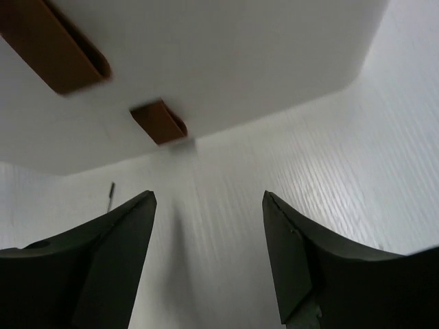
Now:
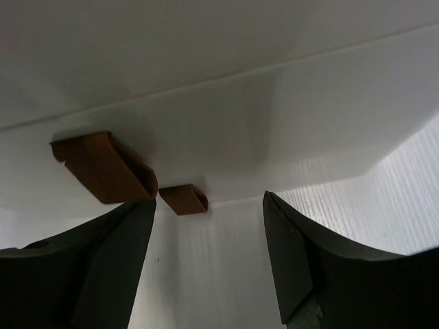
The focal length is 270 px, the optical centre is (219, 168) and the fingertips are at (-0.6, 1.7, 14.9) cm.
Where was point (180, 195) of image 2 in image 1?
[155, 117]
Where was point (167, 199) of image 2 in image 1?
[142, 124]
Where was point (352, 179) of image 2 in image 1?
[339, 92]
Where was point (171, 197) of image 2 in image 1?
[146, 122]
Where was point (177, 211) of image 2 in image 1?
[155, 138]
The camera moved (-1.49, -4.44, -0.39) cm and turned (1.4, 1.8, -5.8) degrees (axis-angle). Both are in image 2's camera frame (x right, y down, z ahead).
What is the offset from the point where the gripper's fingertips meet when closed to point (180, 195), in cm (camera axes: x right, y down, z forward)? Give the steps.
Same point in image 1: (155, 117)
Lens distortion: small
With the camera's turn undone = (155, 117) rotated by (-1.4, -1.8, 5.8) degrees = (151, 117)
Disparity in y = 117 - 195 = -78 px
Pixels from centre = 117 - 168 = -51 px
Depth = (focal length * move down - pixels from centre * move ahead) / disparity = (270 * (-4.44) - (-51) * (-0.39)) / (-78) = (-1198.8 - 19.89) / (-78) = -1218.69 / (-78) = 15.6 cm
Right of the camera = (x - centre x) * depth / focal length = (180 - 219) * 15.6 / 270 = -2.3 cm
Down from the camera = (y - centre y) * depth / focal length = (195 - 168) * 15.6 / 270 = 1.6 cm
From the fingertips = (right, down, depth) - fingertips = (-2.3, 1.6, 15.6) - (-0.6, 1.7, 14.9) = (-1.7, -0.1, 0.7) cm
Would closing now pinch that exact spot? maybe
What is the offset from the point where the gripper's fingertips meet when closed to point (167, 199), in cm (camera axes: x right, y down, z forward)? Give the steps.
Same point in image 1: (142, 124)
Lens distortion: small
With the camera's turn undone = (142, 124) rotated by (-1.4, -1.8, 5.8) degrees = (138, 122)
Disparity in y = 122 - 199 = -77 px
Pixels from centre = 122 - 168 = -46 px
Depth = (focal length * move down - pixels from centre * move ahead) / disparity = (270 * (-4.44) - (-46) * (-0.39)) / (-77) = (-1198.8 - 17.94) / (-77) = -1216.74 / (-77) = 15.8 cm
Right of the camera = (x - centre x) * depth / focal length = (167 - 219) * 15.8 / 270 = -3.0 cm
Down from the camera = (y - centre y) * depth / focal length = (199 - 168) * 15.8 / 270 = 1.8 cm
From the fingertips = (right, down, depth) - fingertips = (-3.0, 1.8, 15.8) - (-0.6, 1.7, 14.9) = (-2.4, 0.1, 0.9) cm
Would closing now pinch that exact spot? maybe
